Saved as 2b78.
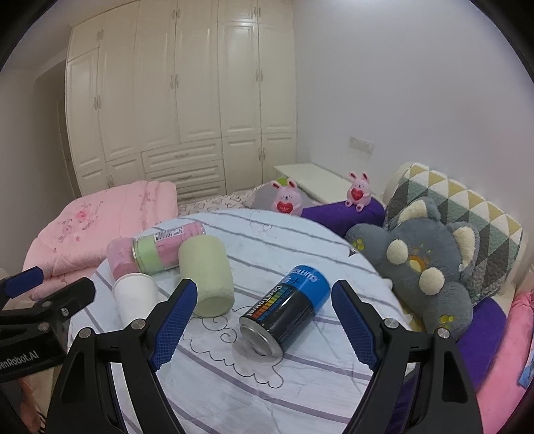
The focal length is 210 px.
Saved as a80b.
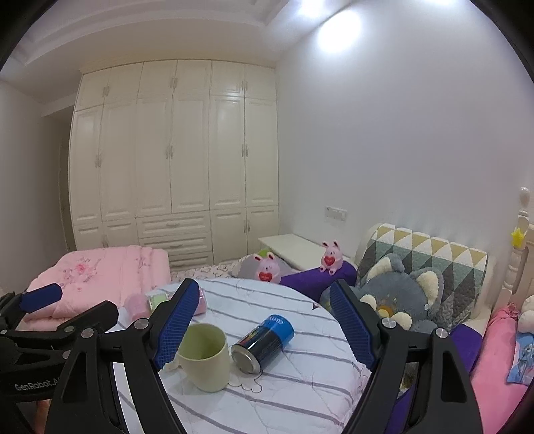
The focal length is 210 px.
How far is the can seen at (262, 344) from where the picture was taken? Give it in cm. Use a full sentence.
The scene depth at the can seen at (262, 344) is 29.4 centimetres.

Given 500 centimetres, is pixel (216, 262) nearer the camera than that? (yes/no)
yes

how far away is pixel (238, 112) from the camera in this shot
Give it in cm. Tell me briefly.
Pixel (238, 112) is at a depth of 195.7 centimetres.

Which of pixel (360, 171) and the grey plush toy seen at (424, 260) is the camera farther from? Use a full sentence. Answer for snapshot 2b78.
Comparing how far pixel (360, 171) and the grey plush toy seen at (424, 260) are from the camera, the farther is pixel (360, 171).

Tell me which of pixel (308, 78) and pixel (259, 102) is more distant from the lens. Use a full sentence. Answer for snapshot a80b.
Of pixel (308, 78) and pixel (259, 102), the one sitting further away is pixel (259, 102).

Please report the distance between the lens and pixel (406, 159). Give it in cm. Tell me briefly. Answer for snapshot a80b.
Pixel (406, 159) appears at a camera distance of 87.0 centimetres.

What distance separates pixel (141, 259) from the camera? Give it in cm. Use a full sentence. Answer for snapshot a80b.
From the look of it, pixel (141, 259) is 124.4 centimetres from the camera.

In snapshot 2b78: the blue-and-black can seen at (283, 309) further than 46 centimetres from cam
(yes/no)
no

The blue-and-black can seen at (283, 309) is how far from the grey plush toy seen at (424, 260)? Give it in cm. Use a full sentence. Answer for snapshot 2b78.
The vector from the grey plush toy seen at (424, 260) to the blue-and-black can seen at (283, 309) has a length of 61.4 centimetres.

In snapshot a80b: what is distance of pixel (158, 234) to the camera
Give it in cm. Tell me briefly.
In camera coordinates, pixel (158, 234) has a depth of 189.1 centimetres.

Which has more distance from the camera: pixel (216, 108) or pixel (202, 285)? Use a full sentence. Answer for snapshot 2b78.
Between pixel (202, 285) and pixel (216, 108), the greater distance from the camera belongs to pixel (216, 108).

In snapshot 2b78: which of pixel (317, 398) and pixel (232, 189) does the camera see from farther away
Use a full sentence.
Comparing pixel (317, 398) with pixel (232, 189), the object at greater depth is pixel (232, 189).

